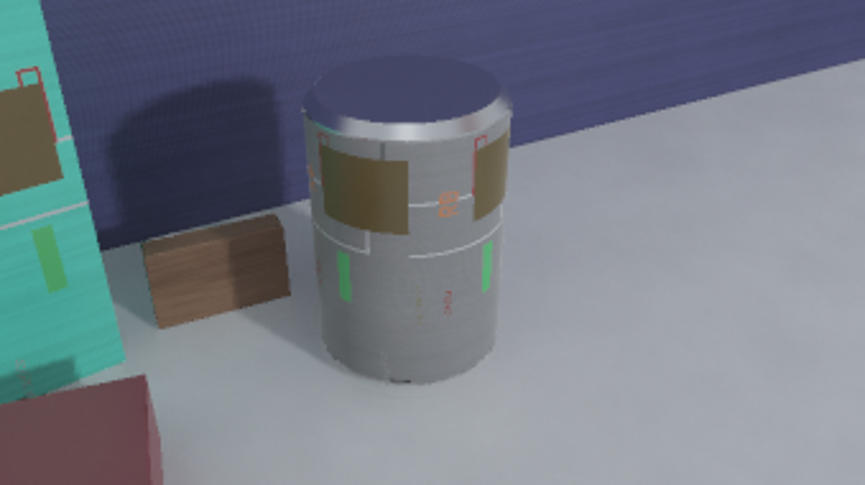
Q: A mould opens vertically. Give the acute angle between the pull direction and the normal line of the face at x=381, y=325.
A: 90°
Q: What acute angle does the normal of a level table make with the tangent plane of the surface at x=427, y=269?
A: 0°
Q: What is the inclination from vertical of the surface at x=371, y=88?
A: 90°
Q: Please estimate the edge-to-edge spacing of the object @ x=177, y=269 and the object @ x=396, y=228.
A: 0.022 m
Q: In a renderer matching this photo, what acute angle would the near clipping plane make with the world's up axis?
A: 33°
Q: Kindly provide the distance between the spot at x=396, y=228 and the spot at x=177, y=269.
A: 0.111 m
